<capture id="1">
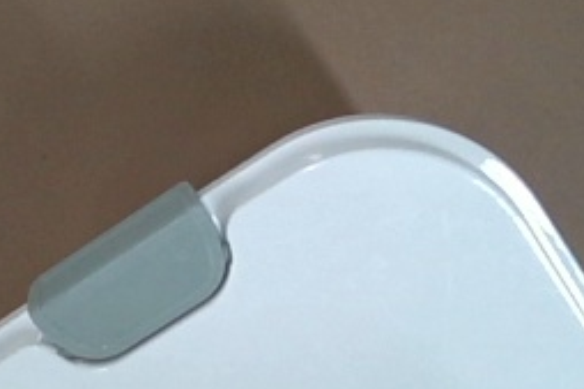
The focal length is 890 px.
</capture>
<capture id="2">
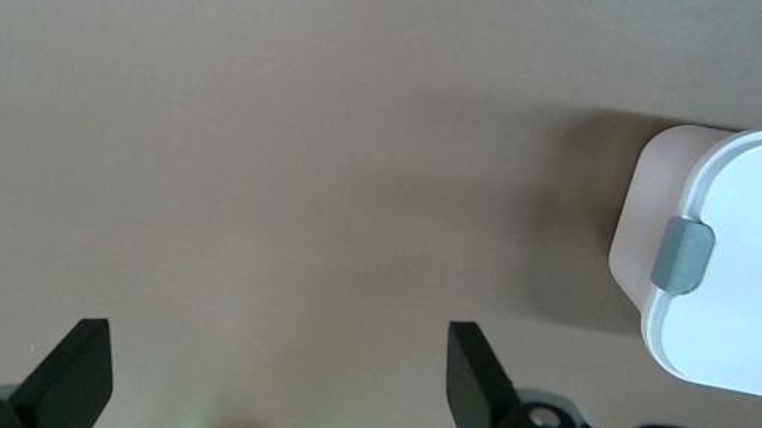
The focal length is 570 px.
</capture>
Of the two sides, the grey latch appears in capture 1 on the left.
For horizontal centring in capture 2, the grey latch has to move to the left.
